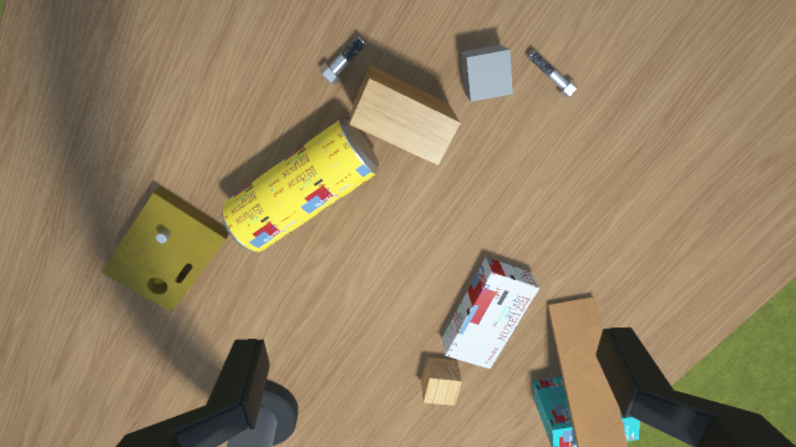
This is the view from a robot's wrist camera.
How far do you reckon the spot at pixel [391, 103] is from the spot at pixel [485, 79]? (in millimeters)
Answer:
80
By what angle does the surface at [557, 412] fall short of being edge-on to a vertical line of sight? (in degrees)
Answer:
0
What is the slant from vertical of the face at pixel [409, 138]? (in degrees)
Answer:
90
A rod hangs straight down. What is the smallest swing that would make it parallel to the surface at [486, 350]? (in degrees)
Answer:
90
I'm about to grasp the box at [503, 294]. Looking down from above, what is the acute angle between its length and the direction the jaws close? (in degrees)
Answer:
67
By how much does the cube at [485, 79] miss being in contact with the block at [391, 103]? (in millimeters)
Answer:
15
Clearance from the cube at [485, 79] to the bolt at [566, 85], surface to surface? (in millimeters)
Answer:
19
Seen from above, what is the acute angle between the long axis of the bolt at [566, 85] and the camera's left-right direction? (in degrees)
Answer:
38
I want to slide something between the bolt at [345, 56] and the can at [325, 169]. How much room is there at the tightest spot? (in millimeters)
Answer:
27
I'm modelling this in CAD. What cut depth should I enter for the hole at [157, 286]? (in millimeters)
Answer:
14
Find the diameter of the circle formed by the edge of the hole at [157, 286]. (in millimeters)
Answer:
19
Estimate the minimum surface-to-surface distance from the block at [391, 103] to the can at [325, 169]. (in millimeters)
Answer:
7
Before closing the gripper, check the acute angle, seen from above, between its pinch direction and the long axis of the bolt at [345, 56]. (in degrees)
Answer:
42
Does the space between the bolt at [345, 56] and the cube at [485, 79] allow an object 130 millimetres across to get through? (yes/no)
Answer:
No.
